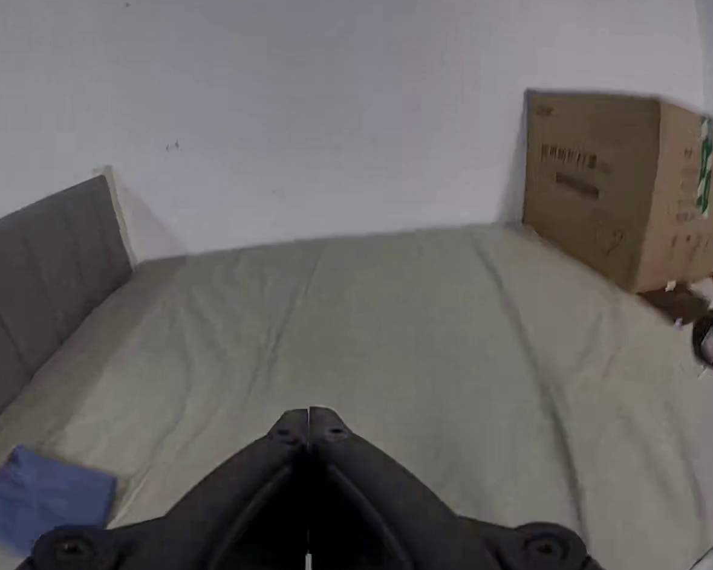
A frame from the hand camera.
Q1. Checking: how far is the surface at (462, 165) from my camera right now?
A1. Roughly 45 inches.

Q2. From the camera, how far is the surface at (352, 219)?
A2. Roughly 46 inches.

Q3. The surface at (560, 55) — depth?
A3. Roughly 39 inches.

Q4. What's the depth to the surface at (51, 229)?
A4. Roughly 25 inches.

